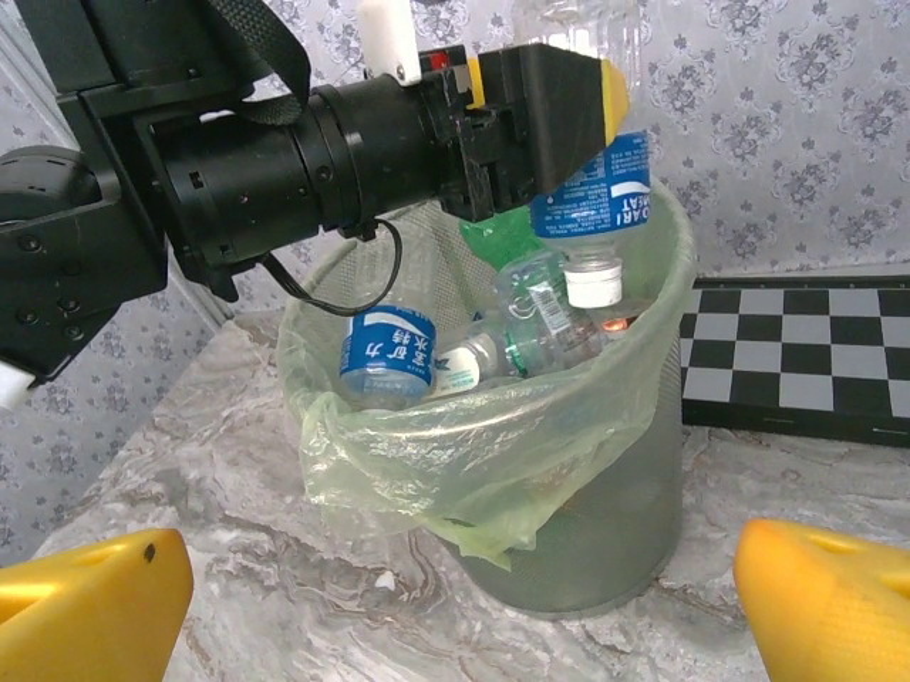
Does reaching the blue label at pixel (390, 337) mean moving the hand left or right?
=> left
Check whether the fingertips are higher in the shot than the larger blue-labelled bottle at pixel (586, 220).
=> no
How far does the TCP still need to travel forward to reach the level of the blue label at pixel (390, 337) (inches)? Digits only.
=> 10.2
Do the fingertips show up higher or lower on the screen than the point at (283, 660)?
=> higher
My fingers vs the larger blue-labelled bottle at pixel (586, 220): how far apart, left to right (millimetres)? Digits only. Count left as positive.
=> -64
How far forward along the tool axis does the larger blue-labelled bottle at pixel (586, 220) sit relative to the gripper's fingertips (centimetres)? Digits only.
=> 20.3
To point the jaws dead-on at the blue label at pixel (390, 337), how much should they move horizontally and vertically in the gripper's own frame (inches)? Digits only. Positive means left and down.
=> 1.7, 3.1
